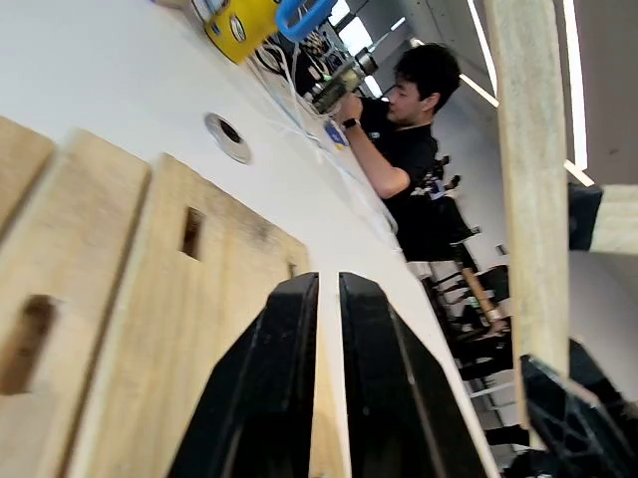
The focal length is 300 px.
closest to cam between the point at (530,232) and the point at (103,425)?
the point at (103,425)
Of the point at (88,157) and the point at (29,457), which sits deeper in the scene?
the point at (88,157)
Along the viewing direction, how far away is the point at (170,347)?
12.2 cm
